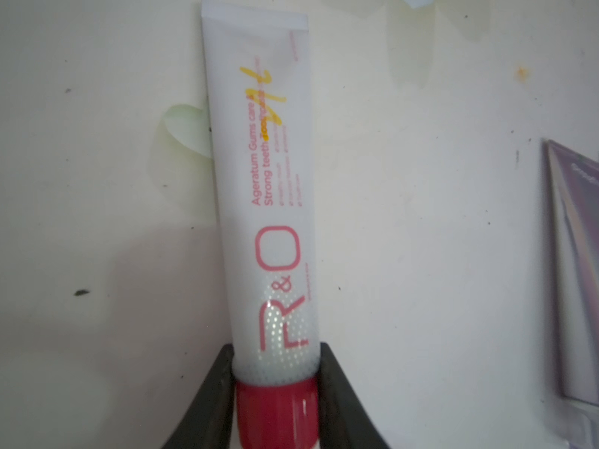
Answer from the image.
What depth does the camera see the white toothpaste tube at x=267, y=186 at? -> 87 mm
What depth does the camera see the red cap at x=276, y=412 at? -> 75 mm
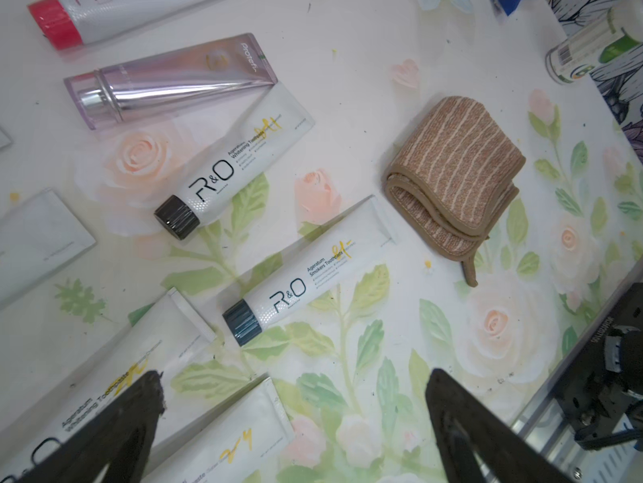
What depth does the camera see the toothpaste tube at x=308, y=276 at? -> 220 mm
What depth does the camera see the counter at x=358, y=62 at? -> 272 mm
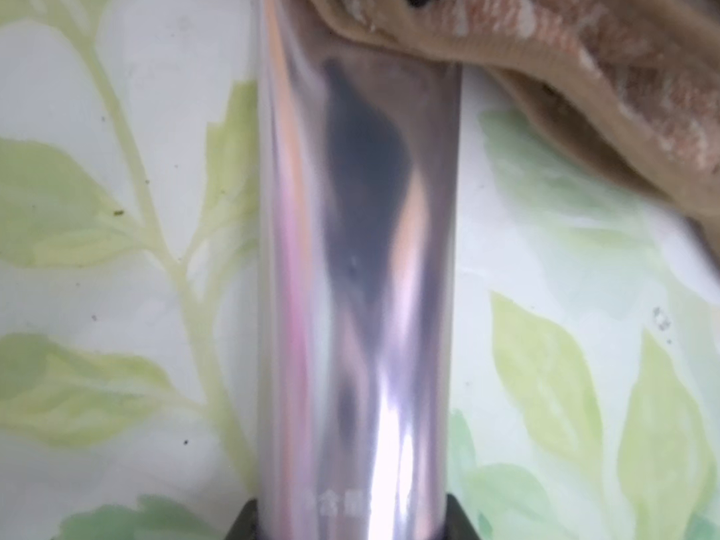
What depth does the camera see the spot at pixel x=475, y=296 at? -> 107 mm
What depth does the camera see the spot at pixel x=242, y=103 at? -> 105 mm
